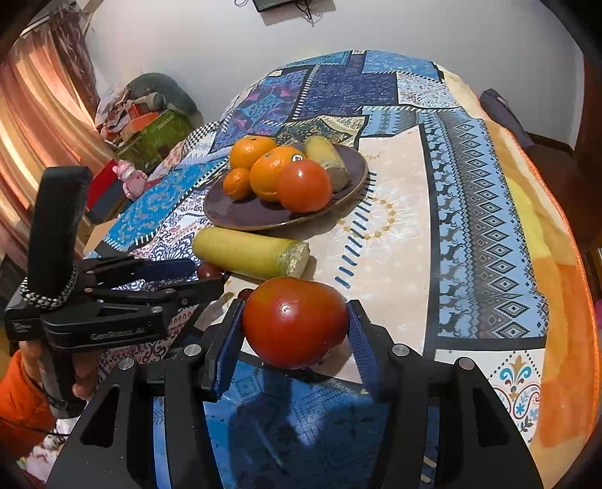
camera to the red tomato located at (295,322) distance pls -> Looking through the camera, the red tomato located at (295,322) is about 92 millimetres away.
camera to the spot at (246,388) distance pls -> Looking through the camera, the spot at (246,388) is about 129 millimetres away.
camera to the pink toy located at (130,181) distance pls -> Looking through the camera, the pink toy located at (130,181) is about 829 millimetres away.
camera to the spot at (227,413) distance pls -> Looking through the camera, the spot at (227,413) is about 118 millimetres away.
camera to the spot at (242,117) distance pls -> Looking through the camera, the spot at (242,117) is about 497 millimetres away.
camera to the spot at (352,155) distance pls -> Looking through the camera, the spot at (352,155) is about 255 millimetres away.
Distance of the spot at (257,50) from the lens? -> The distance between the camera and the spot at (257,50) comes out to 1005 millimetres.
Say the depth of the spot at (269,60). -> In this image, the depth of the spot at (269,60) is roughly 1060 millimetres.
